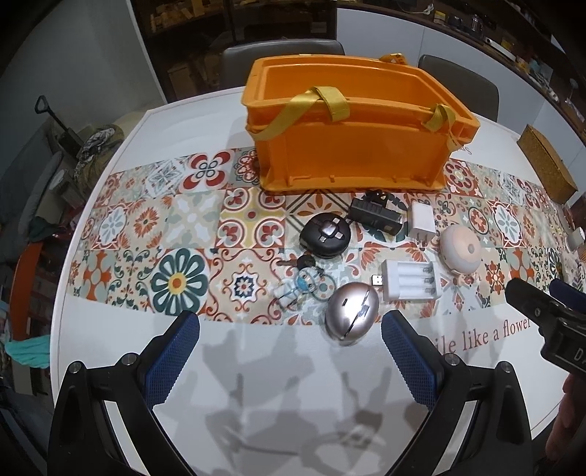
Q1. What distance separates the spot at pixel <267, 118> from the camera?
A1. 7.8 inches

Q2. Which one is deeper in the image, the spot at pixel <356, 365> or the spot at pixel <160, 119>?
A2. the spot at pixel <160, 119>

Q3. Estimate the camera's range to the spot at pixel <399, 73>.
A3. 10.4 inches

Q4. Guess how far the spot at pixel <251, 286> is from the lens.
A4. 10.2 inches

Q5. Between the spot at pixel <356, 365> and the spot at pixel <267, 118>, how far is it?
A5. 10.8 inches

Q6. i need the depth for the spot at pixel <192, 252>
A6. 11.2 inches

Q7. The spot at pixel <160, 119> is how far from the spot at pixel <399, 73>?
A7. 23.1 inches

